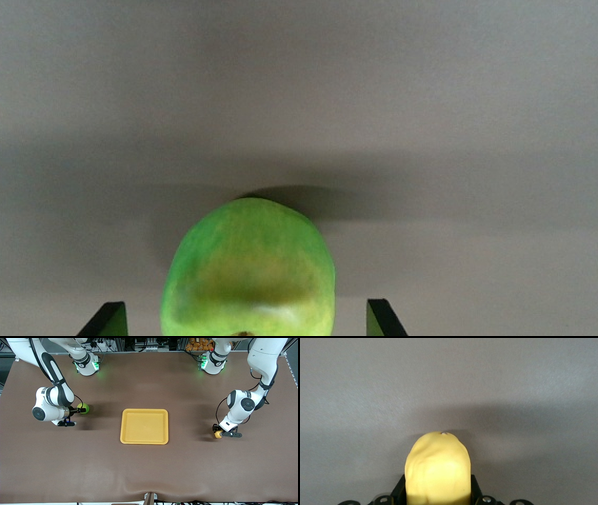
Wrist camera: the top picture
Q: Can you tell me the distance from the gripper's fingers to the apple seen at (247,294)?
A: 1.5 centimeters
